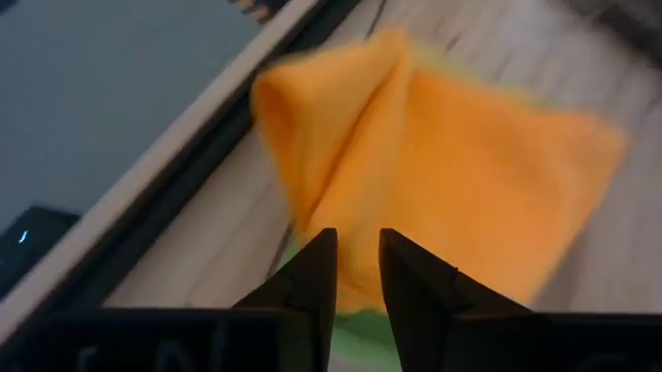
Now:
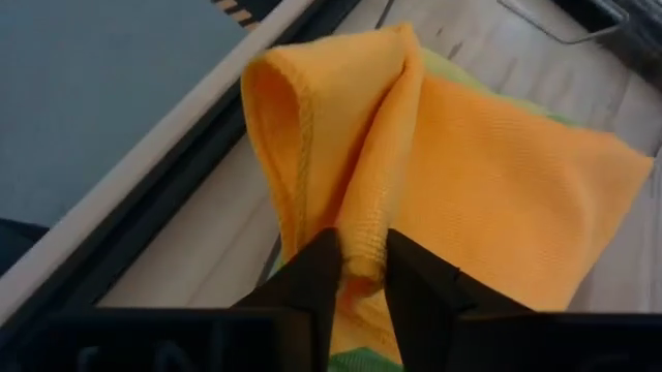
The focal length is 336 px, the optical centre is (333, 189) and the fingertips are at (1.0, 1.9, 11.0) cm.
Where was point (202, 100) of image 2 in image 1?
[212, 101]
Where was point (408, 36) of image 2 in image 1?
[397, 42]
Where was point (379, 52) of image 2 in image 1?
[364, 64]
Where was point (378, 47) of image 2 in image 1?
[364, 59]
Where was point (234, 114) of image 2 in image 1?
[242, 109]
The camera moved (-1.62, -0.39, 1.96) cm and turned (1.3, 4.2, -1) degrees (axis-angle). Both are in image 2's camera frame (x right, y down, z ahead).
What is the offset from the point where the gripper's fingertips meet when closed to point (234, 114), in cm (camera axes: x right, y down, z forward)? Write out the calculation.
Match in image 1: (242, 109)
Lens distortion: small
Without the rotation = (242, 109) rotated by (-1.3, -4.2, 1) degrees = (217, 113)
Parallax in x = 217 − 234 = -17 px
Pixels from centre = 217 − 333 = -116 px
Depth = (focal length × move right − pixels from centre × move ahead) / parallax = (336 × (-1.62) − (-116) × 1.96) / (-17) = (-544.32 − (-227.36)) / (-17) = -316.96 / (-17) = 18.6 cm
Right of the camera = (x − centre x) × depth / focal length = (234 − 333) × 18.6 / 336 = -5.5 cm
Down from the camera = (y − centre y) × depth / focal length = (114 − 189) × 18.6 / 336 = -4.2 cm
Offset = (right, down, depth) − fingertips = (-5.5, -4.2, 18.6) − (1.0, 1.9, 11.0) = (-6.5, -6.1, 7.6) cm
Between the fingers? no
